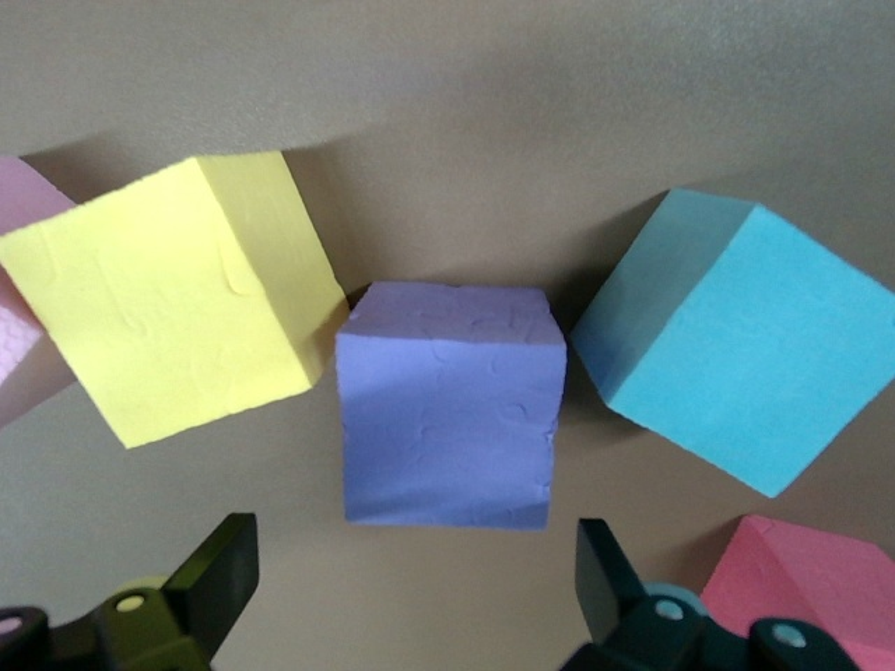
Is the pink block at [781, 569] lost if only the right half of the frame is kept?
no
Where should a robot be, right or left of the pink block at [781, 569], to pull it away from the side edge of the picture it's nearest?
left
